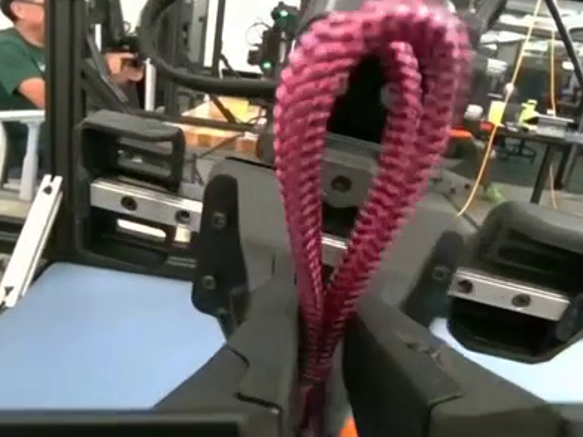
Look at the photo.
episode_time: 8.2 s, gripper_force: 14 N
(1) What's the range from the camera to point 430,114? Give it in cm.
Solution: 6.9
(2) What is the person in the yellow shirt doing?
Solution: The person's shirt is dark green, not yellow, and they are sitting in the background, mostly out of frame.
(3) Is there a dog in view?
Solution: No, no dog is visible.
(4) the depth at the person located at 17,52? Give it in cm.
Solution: 175.0
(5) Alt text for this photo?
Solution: A robot gripper holds a looped pinkish-red braided cord in a workshop.
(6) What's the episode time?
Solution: The episode time is 8.2 s.
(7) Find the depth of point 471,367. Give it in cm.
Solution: 7.0
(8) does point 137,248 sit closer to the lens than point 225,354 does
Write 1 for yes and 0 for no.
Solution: 0
